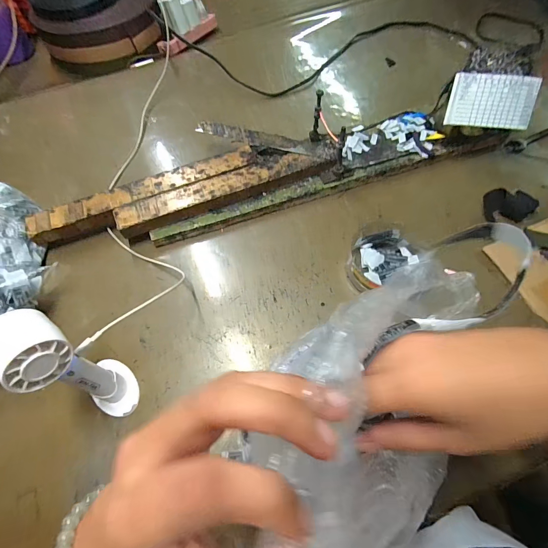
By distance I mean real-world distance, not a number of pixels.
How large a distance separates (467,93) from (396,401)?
1.479 feet

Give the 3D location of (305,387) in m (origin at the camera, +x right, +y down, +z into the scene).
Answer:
(0.012, 0.043, 0.123)

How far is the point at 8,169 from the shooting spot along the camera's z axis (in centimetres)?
69.7

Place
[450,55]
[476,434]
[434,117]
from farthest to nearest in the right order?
[450,55]
[434,117]
[476,434]

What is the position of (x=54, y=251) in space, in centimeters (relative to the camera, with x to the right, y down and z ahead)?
(-31.3, -3.2, 46.5)

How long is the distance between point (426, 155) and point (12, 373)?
55.8 centimetres

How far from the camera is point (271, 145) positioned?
47.8 cm

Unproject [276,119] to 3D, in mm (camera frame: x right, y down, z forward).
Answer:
(4, -274, 576)

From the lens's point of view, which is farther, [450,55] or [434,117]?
[450,55]

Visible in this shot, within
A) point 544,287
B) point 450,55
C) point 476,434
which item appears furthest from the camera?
point 450,55

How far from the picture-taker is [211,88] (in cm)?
61.2

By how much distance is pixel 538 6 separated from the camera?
2.293 feet

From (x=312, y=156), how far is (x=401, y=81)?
0.295m

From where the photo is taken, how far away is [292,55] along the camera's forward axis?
655mm

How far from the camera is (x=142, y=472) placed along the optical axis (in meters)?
0.113

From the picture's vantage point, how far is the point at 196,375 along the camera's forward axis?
377 mm

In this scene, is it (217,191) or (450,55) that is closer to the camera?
(217,191)

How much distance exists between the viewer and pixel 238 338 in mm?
395

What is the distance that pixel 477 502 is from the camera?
325 mm

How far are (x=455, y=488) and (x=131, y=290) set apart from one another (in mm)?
444

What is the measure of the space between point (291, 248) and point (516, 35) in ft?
2.209

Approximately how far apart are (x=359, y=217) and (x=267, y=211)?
0.438 feet

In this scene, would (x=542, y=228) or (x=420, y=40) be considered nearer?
(x=542, y=228)
